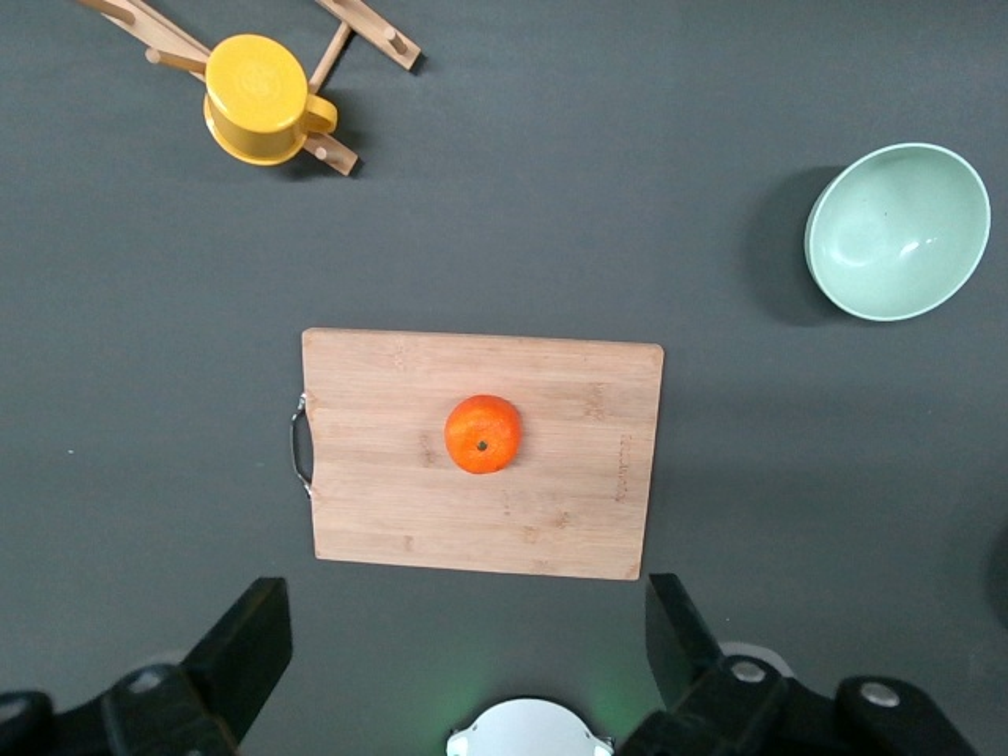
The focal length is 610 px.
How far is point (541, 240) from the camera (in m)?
0.54
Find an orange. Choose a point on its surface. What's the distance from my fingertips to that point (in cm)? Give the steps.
Where the fingertips would meet: at (470, 615), depth ≈ 16.4 cm
Orange: at (484, 424), depth ≈ 52.1 cm
Ahead = object depth - fingertip depth = 52.1 - 16.4 = 35.7 cm
Right of the fingertips ≈ -1.0 cm
Down from the fingertips ≈ -2.8 cm
Total distance = sqrt(ahead^2 + right^2 + down^2) = sqrt(35.7^2 + (-1.0)^2 + (-2.8)^2) = 35.8 cm
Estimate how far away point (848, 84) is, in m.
0.49
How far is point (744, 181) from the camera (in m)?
0.52
